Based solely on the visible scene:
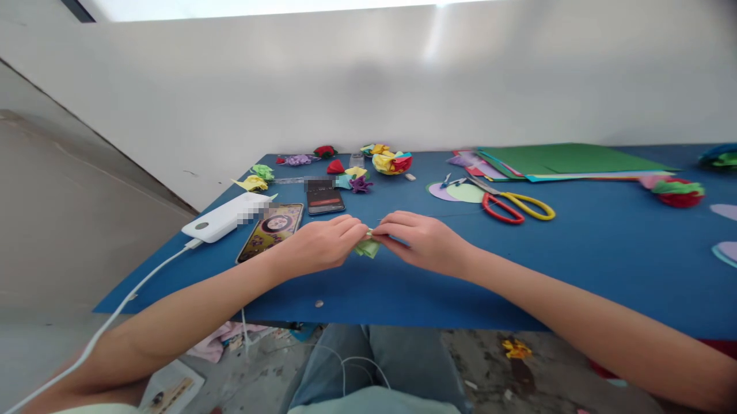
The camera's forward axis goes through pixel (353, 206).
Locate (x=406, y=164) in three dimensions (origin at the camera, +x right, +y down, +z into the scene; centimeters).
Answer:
(12.7, -13.5, 43.9)

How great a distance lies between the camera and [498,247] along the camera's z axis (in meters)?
0.286

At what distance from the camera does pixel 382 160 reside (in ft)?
1.430

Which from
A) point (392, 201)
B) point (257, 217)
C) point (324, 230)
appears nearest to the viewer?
point (324, 230)

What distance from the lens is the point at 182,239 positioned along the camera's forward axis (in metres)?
0.318

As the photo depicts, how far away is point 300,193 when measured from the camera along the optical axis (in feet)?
1.405

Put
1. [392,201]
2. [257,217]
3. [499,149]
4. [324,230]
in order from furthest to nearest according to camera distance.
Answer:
1. [499,149]
2. [392,201]
3. [257,217]
4. [324,230]

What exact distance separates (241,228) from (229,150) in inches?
20.88

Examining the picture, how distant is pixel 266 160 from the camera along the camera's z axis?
0.610 meters

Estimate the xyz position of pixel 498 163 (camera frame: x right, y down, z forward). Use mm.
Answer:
(396, -159, 499)

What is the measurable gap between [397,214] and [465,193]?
0.887 ft

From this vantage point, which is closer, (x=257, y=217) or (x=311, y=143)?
(x=257, y=217)

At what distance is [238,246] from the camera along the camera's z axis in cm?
29.4

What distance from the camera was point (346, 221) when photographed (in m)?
0.213

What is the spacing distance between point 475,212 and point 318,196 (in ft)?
1.047

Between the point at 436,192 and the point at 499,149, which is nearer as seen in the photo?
the point at 436,192

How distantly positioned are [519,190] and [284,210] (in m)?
0.511

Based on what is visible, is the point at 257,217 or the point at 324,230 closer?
the point at 324,230

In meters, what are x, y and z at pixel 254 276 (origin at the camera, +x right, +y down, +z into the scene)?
(-0.105, 0.097, 0.193)

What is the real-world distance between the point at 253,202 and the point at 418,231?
12.77 inches

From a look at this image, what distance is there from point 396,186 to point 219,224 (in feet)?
1.236

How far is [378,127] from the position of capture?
641mm

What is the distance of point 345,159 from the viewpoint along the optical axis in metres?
0.590
